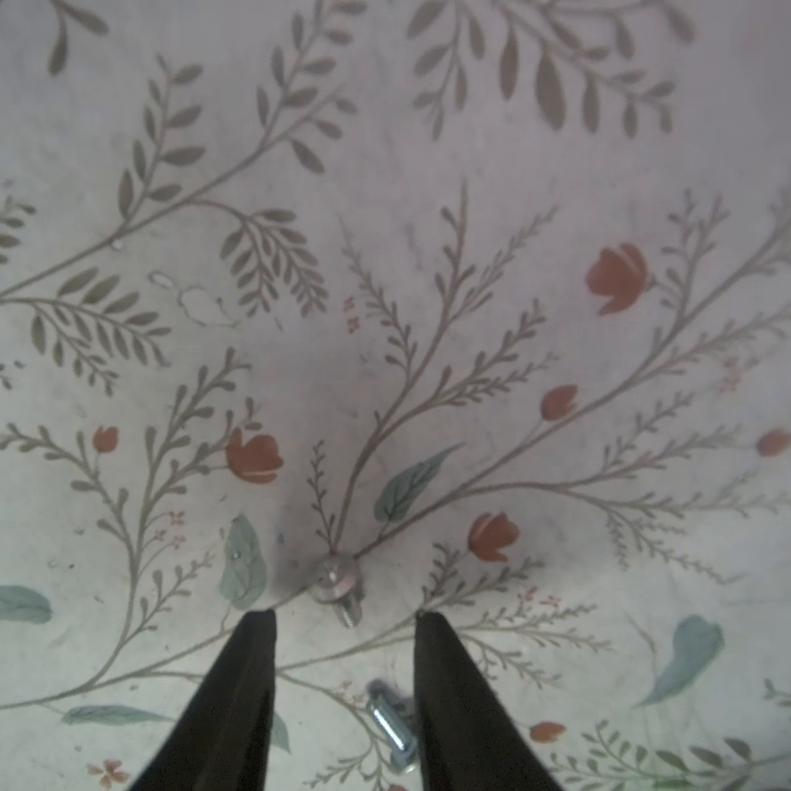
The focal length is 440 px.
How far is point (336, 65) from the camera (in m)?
0.08
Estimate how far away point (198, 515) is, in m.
0.10
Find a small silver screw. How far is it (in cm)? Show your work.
Location: (336, 588)
Edge pixels: (335, 553), (336, 613)
Size in the image = √((336 − 335)² + (613 − 553)²) = 60 px
Actual size ≈ 1.5 cm
Depth = focal length × actual size ÷ size in the image = 440 × 1.5 ÷ 60 = 11.0 cm
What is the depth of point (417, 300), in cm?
8.8
